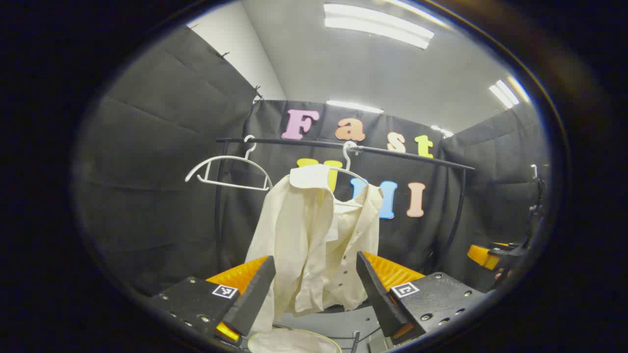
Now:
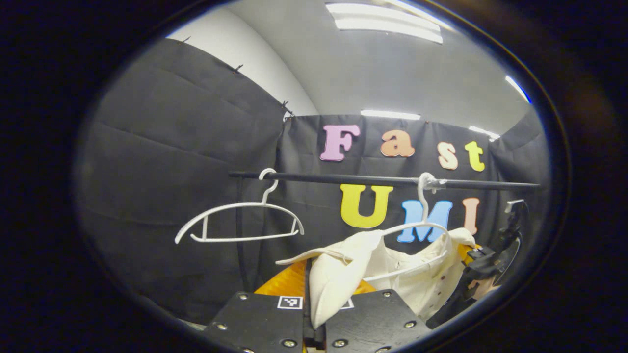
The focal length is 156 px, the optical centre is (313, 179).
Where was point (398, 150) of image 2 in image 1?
[350, 135]
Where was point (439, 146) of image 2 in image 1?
[389, 135]
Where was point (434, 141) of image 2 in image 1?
[385, 131]
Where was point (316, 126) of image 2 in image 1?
[281, 110]
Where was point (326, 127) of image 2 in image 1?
[289, 111]
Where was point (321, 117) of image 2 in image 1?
[287, 102]
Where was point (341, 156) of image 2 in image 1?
[300, 136]
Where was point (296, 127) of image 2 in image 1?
[263, 109]
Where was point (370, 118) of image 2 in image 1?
[331, 107]
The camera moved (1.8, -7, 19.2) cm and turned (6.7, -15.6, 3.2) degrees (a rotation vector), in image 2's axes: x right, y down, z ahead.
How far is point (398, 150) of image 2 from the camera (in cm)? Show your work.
Match in image 1: (350, 135)
Lens distortion: too large to triangulate
Depth by eye ≈ 97.6 cm
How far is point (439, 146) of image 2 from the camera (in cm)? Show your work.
Match in image 1: (389, 135)
Lens distortion: too large to triangulate
Depth by eye ≈ 85.0 cm
